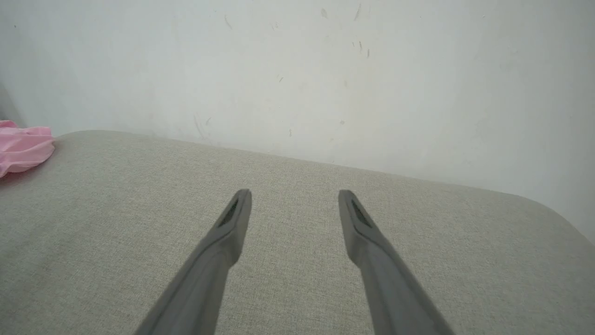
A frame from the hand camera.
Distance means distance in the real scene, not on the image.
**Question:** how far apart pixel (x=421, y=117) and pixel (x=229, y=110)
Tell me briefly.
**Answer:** Straight line: 45.8 centimetres.

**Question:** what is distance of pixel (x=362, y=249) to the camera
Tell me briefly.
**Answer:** Estimated at 8.6 centimetres.

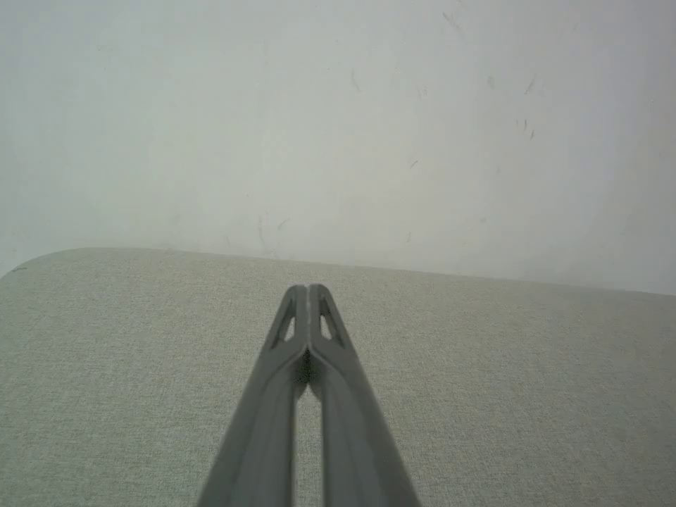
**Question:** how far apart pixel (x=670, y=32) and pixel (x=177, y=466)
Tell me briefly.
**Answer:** Straight line: 81.6 centimetres.

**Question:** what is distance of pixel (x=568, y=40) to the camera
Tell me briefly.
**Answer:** Estimated at 50.9 centimetres.

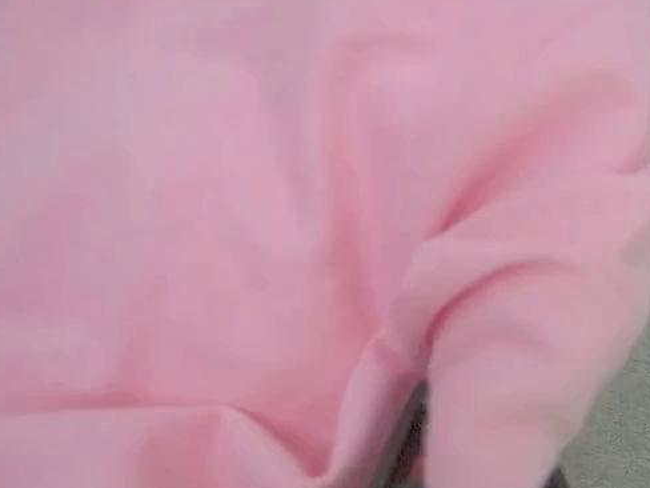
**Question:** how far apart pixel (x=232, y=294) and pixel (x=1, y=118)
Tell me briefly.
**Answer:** Straight line: 7.4 centimetres.

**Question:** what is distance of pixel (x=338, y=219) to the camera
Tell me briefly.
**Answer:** Estimated at 15.9 centimetres.

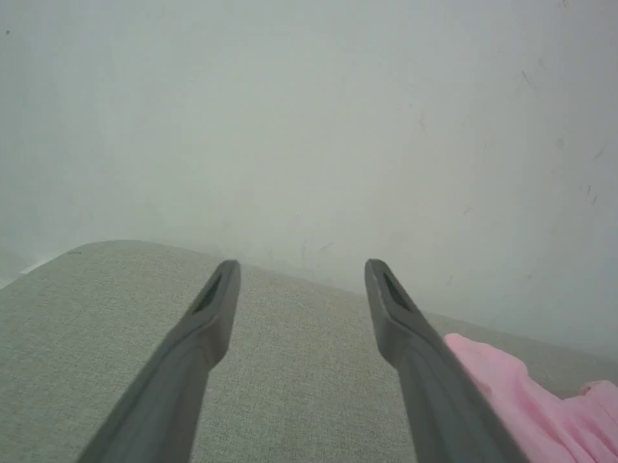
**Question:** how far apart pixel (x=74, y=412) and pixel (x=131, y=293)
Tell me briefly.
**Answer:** Straight line: 13.9 centimetres.

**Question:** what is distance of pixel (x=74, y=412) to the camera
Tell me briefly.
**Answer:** Estimated at 20.2 centimetres.

